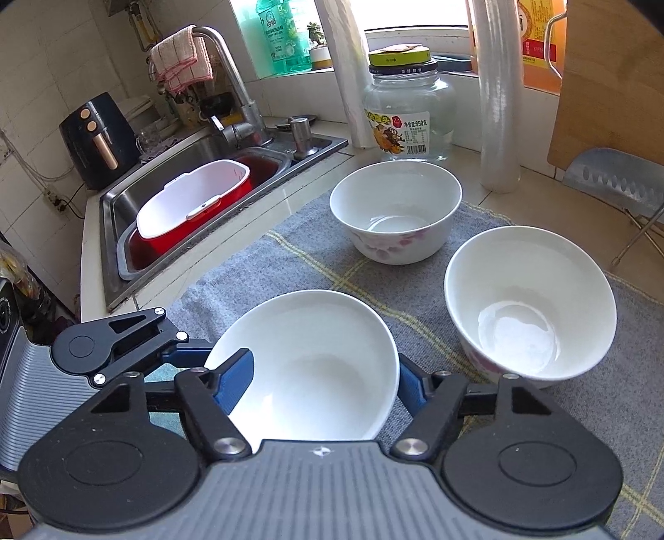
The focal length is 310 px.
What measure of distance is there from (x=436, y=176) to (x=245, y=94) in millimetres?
426

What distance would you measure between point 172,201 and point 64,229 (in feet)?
4.306

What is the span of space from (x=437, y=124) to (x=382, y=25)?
35.1 centimetres

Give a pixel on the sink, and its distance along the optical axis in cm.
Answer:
[124,199], 71.2 cm

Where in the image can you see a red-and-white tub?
(191, 204)

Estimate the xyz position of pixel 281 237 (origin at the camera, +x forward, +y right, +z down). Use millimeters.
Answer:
(308, -39, -47)

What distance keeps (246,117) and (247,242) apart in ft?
1.078

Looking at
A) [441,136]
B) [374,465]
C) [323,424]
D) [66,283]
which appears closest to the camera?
[374,465]

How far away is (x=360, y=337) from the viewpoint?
143 mm

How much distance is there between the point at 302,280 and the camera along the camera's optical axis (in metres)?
0.262

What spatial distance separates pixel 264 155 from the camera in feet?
1.673

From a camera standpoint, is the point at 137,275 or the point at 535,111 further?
the point at 137,275

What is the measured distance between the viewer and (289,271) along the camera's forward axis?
275 millimetres

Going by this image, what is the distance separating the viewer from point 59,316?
134.7 centimetres

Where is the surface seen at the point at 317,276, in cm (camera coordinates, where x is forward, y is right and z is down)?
(26.1, -0.3, -0.7)

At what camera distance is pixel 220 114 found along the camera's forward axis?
2.440 ft

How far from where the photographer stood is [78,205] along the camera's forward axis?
119.0cm

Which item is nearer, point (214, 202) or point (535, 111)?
point (535, 111)

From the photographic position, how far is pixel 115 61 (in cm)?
102.8
